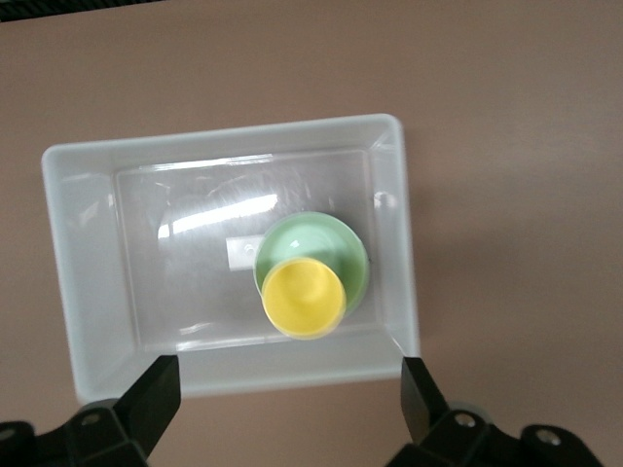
[request] In terms of distance from the camera, by what margin does the spot at pixel (192, 426) exceed the cup at (304, 297)? Measure in mm. Roughly is fine.
[reply] 86 millimeters
[request] Which is nearer in depth, the bowl at (326, 248) or the spot at pixel (61, 224)?
[reply] The spot at pixel (61, 224)
[request] I'd like to know the distance between the spot at pixel (353, 28) and the bowl at (326, 248). Measure in mm. Roughly is fine.
[reply] 250 millimeters
[request] Along the viewing direction, how far away is the spot at pixel (514, 192)? Measure in mm. Roughly is fine.
[reply] 439 millimeters
[request] The box at (89, 273) and the spot at pixel (465, 195): which is further from the camera?
[reply] The spot at pixel (465, 195)
